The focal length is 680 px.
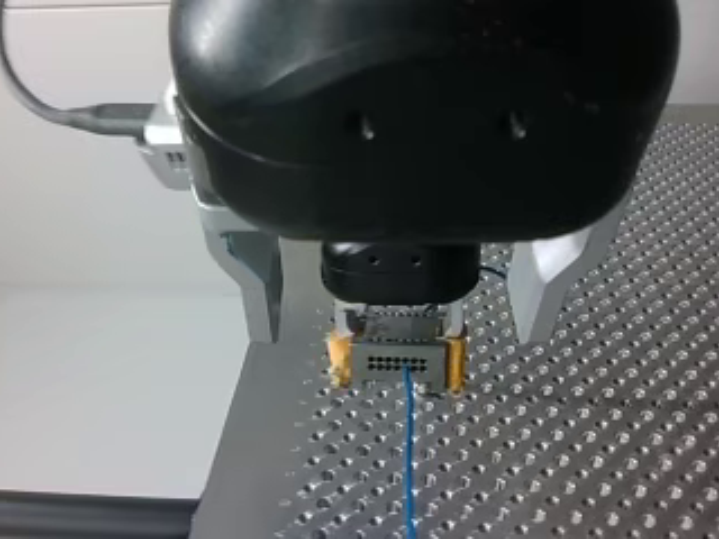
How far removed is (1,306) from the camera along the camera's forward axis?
1.67m

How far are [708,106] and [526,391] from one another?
0.59 metres

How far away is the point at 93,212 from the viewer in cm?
157.3

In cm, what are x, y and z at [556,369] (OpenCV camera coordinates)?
(13.8, 7.0, 48.3)

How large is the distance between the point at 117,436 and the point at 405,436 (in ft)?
3.45

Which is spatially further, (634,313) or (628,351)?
(634,313)

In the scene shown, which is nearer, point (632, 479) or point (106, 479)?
point (632, 479)

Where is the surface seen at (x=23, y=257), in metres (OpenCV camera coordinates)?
(-0.819, -0.030, 1.657)

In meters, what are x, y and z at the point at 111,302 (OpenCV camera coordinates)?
(-0.614, 0.081, 1.680)

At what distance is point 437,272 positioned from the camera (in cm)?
28.8

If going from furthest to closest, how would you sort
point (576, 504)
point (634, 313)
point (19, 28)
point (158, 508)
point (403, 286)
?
point (19, 28), point (634, 313), point (158, 508), point (576, 504), point (403, 286)

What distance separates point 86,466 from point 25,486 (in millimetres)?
107

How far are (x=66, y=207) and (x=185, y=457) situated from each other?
669 millimetres

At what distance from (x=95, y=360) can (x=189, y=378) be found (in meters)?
0.23

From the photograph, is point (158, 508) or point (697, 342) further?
point (697, 342)

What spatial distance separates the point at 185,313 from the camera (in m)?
1.65

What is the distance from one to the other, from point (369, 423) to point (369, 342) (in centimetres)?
14.1

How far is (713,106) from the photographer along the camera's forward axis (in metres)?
0.87

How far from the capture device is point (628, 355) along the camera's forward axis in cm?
49.5

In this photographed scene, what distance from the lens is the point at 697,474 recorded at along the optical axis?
0.41 m

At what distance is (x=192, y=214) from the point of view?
1580mm

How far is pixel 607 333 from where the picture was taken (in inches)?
20.24

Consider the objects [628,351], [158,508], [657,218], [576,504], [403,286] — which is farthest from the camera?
[657,218]
